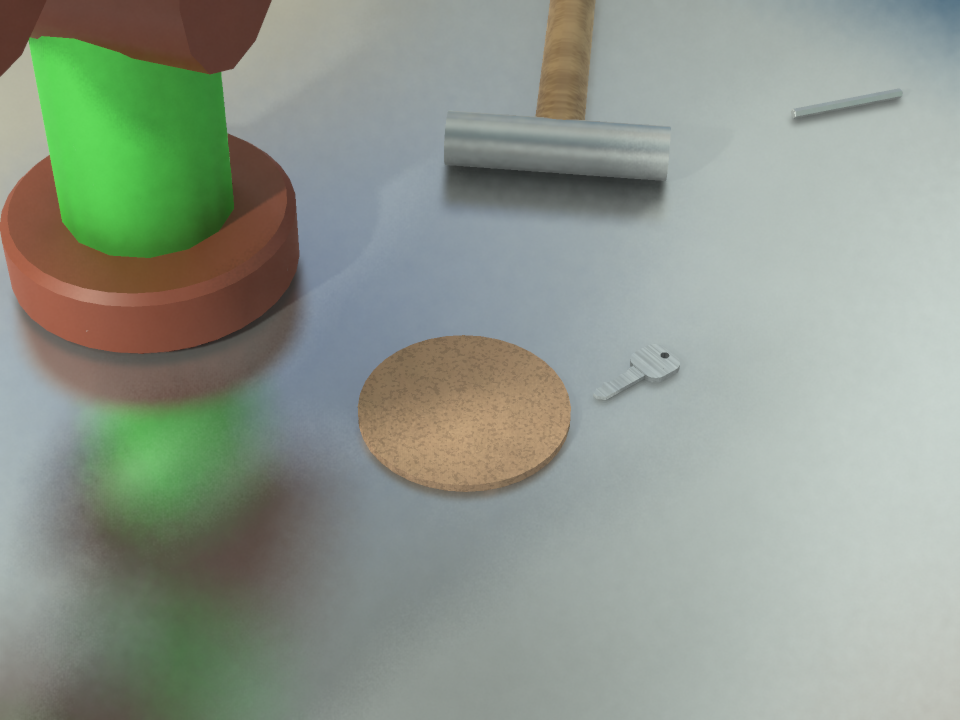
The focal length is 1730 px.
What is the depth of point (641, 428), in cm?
73.1
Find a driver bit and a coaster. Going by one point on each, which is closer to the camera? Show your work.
Driver bit: pixel (846, 103), depth ~ 90.4 cm
Coaster: pixel (464, 413), depth ~ 72.9 cm
Compare the depths: 72.9 < 90.4
Closer to the camera: coaster
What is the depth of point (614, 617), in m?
0.66
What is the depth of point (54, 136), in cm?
72.7
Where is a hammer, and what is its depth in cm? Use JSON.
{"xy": [560, 118], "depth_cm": 85.1}
